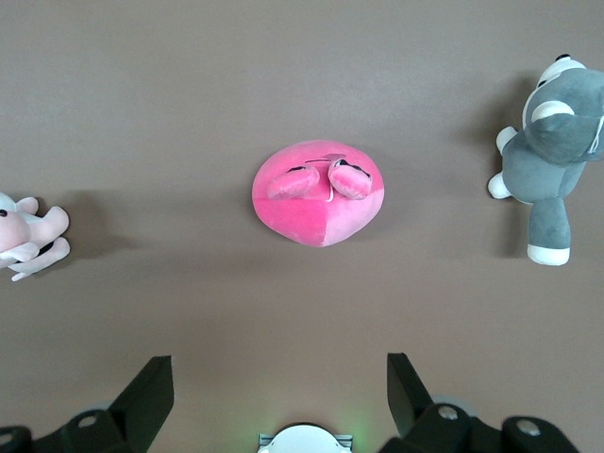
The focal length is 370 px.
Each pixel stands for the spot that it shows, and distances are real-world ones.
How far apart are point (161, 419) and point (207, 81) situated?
535 millimetres

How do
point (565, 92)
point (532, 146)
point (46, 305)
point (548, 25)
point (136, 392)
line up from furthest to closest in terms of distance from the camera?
point (46, 305)
point (548, 25)
point (532, 146)
point (565, 92)
point (136, 392)

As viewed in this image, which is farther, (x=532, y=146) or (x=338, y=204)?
(x=532, y=146)

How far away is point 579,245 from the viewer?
60.6 centimetres

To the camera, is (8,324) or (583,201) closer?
(583,201)

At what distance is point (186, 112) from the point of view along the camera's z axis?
1.900 ft

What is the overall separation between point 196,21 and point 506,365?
0.784 metres

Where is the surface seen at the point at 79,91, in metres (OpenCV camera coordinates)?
(-0.357, -0.218, 0.576)

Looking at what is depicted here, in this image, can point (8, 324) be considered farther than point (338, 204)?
Yes

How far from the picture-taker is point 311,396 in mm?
688

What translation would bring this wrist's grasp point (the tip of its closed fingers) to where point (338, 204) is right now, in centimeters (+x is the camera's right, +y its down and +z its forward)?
(5.3, -8.9, 29.1)

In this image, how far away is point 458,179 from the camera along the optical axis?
0.589 m

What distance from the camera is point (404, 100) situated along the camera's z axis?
1.853 ft

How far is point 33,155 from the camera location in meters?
0.600

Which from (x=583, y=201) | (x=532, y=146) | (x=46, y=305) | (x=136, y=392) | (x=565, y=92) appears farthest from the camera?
(x=46, y=305)

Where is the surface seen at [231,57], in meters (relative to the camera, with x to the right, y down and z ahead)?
(-0.112, -0.263, 0.558)

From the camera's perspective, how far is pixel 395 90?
0.561 metres

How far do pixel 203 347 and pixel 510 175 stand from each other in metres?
0.591

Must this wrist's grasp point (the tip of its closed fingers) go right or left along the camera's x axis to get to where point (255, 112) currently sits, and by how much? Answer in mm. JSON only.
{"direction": "left", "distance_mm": 67}

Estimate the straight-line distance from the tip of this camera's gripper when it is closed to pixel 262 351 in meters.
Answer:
0.537

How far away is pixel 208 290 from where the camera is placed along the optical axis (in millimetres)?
646

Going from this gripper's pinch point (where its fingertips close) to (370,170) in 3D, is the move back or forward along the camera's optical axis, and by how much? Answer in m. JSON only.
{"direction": "forward", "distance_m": 0.333}

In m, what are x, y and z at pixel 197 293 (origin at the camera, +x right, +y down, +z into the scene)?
(-0.189, 0.116, 0.648)

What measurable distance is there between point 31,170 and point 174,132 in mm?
255

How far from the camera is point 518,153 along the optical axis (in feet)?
1.690

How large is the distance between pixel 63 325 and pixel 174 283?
0.761 ft

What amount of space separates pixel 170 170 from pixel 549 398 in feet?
2.613
